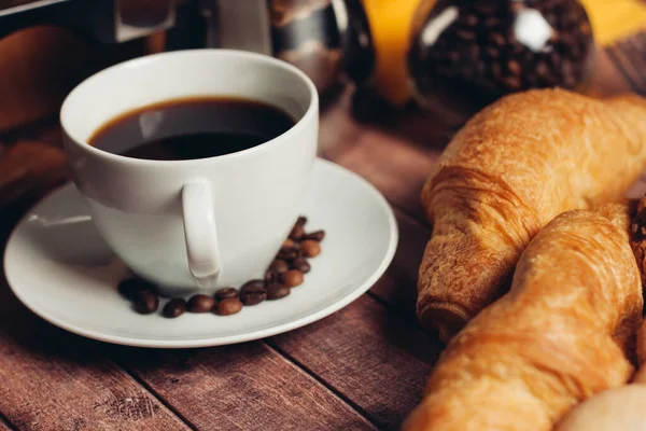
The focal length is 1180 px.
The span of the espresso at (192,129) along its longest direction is 80 mm.
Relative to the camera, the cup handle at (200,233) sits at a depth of 396 mm.
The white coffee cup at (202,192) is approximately 91 mm in width.
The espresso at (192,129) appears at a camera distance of 458 mm.
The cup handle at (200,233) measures 11 mm across.
